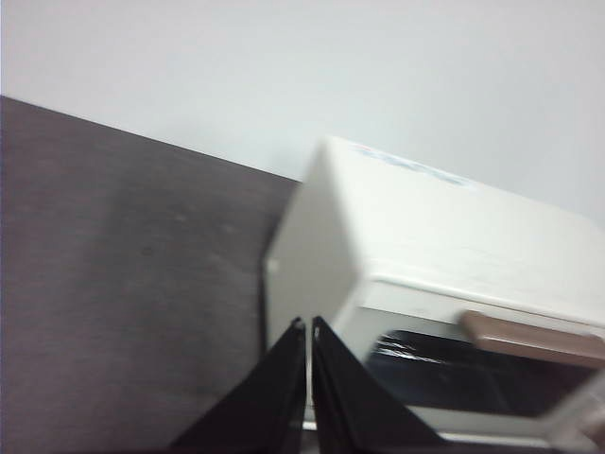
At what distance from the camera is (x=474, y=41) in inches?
25.33

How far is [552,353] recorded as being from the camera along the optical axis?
0.290m

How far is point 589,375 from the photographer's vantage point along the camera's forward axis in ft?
1.282

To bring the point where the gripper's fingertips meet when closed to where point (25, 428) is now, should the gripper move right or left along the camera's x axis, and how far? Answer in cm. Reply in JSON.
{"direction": "left", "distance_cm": 20.4}

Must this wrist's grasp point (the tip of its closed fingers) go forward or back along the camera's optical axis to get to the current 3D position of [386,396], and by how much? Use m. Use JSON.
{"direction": "back", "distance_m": 0.044}

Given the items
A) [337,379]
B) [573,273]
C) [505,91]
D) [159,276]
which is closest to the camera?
[337,379]

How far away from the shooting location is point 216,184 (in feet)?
2.157

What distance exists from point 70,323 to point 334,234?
0.253m

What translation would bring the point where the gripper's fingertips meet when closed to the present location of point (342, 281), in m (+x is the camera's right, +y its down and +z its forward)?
(0.021, 0.007, 0.166)

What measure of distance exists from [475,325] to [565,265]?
155mm

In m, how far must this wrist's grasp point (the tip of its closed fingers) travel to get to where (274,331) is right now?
0.294

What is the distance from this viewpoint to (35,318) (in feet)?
1.232

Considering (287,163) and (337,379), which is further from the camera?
(287,163)

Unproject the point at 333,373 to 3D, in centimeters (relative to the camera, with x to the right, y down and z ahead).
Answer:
(0.5, 3.0, 8.8)

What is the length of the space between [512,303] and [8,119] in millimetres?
655

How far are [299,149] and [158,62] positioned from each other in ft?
0.814

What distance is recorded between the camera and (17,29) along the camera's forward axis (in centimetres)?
57.9

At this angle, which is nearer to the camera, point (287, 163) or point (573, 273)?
point (573, 273)

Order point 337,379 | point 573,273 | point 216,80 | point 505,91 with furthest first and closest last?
point 505,91 → point 216,80 → point 573,273 → point 337,379

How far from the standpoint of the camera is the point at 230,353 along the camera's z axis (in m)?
0.424

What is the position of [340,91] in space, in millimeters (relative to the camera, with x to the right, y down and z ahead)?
(48, -212, 669)

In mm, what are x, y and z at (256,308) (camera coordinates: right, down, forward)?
(-60, 92, 486)

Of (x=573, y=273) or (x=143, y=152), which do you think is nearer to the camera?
(x=573, y=273)

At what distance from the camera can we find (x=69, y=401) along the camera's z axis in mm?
333

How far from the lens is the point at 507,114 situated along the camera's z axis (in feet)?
2.358

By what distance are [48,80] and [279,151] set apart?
350 mm

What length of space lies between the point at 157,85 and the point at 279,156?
21.4 cm
